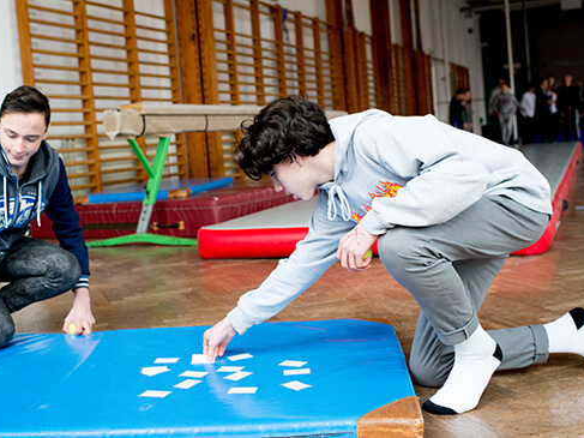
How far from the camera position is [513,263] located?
337 centimetres

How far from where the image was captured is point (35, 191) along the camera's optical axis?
222 centimetres

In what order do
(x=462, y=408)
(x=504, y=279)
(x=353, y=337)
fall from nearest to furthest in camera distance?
(x=462, y=408) → (x=353, y=337) → (x=504, y=279)

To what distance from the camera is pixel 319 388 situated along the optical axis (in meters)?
1.60

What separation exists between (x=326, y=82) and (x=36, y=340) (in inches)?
362

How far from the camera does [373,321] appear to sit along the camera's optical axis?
7.25ft

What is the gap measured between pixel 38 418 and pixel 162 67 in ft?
21.3

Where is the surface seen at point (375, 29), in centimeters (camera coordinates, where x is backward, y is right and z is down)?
(-1273, 152, -345)

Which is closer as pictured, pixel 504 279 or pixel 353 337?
pixel 353 337

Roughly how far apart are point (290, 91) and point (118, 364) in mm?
8490

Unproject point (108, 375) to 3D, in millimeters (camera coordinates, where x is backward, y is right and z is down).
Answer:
(-1764, -471, 401)

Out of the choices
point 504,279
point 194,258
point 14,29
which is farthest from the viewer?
point 14,29

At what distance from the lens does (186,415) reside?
145 centimetres

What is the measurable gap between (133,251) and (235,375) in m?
3.05

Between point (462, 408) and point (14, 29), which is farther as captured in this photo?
point (14, 29)

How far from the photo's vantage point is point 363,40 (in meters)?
12.0

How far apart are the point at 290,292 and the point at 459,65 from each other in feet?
57.1

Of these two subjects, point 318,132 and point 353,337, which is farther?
point 353,337

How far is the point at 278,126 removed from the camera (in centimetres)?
152

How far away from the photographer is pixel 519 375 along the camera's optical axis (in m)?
1.86

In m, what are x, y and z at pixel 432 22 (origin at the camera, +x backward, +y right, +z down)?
(-16.25, 3.24, -4.55)

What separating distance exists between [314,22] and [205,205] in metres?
6.27

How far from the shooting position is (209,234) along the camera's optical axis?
3993mm
